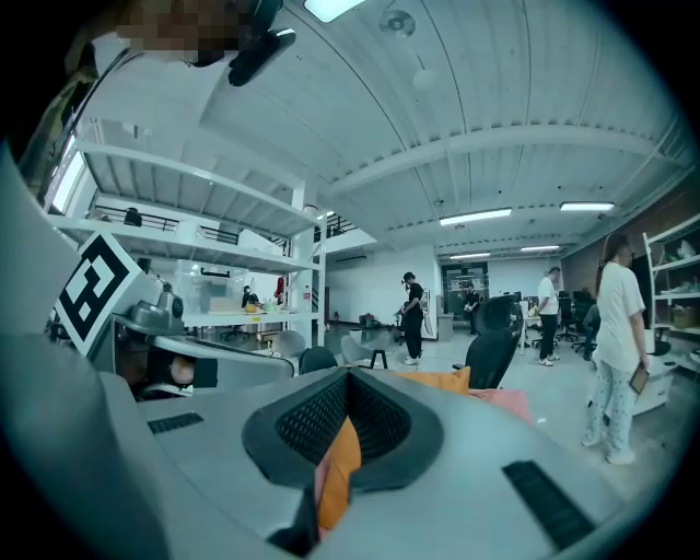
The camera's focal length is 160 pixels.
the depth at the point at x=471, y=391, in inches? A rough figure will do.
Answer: 15 inches.
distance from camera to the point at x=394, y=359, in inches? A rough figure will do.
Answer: 121 inches.
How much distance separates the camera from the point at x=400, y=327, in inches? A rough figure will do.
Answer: 172 inches.
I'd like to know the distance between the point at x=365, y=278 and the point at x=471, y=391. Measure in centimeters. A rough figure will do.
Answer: 484 centimeters.
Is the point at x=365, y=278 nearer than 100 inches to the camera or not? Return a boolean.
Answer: False
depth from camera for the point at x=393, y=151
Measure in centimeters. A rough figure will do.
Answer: 164 centimeters.
